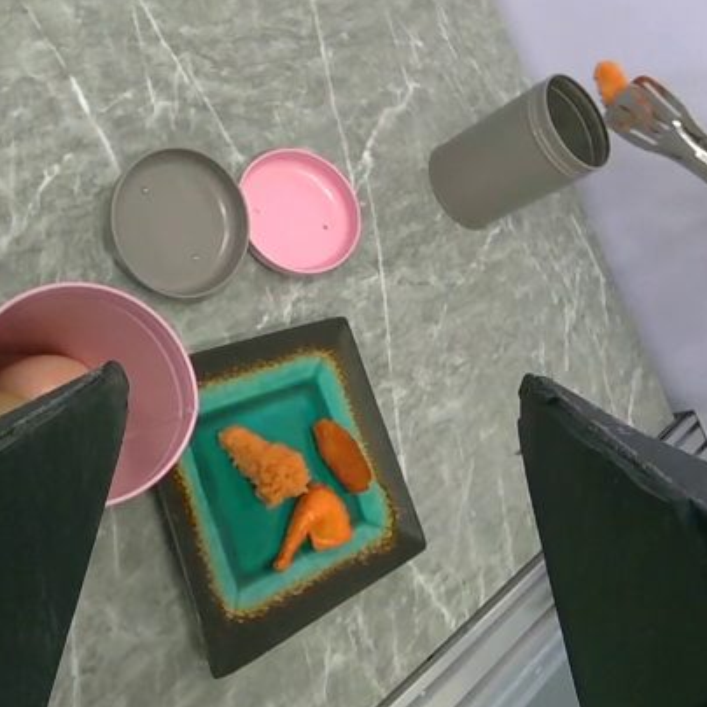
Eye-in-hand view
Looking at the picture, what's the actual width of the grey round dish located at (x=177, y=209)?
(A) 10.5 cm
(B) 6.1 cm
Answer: (A) 10.5 cm
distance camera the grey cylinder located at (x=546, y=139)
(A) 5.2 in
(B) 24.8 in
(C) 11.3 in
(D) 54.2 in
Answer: (B) 24.8 in
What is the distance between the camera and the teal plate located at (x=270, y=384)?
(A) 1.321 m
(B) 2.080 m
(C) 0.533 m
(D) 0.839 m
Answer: (C) 0.533 m
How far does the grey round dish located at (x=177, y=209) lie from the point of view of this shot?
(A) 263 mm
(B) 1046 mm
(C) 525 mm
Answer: (C) 525 mm
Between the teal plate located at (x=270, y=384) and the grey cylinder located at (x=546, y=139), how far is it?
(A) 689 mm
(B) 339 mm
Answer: (B) 339 mm
